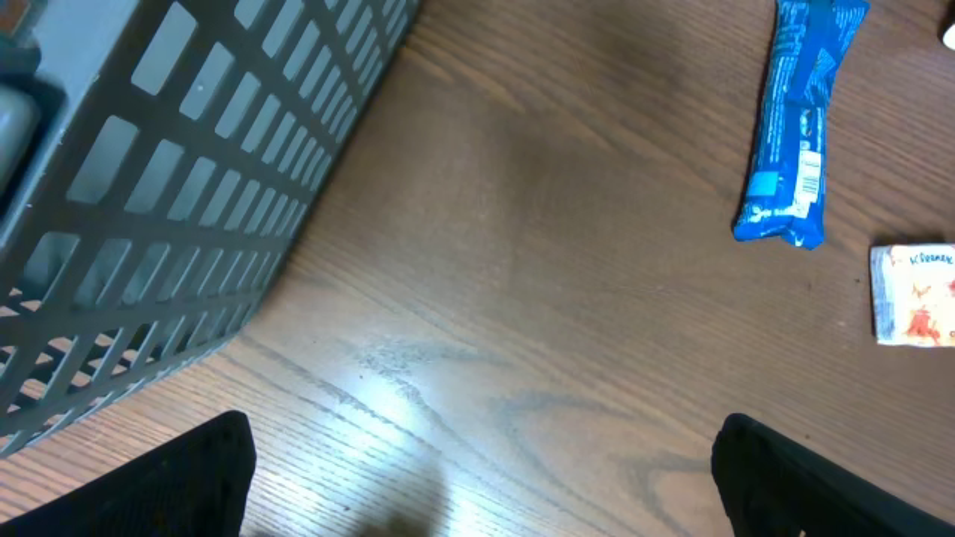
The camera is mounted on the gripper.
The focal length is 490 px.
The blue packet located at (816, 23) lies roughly 421 millimetres from the fingertips.
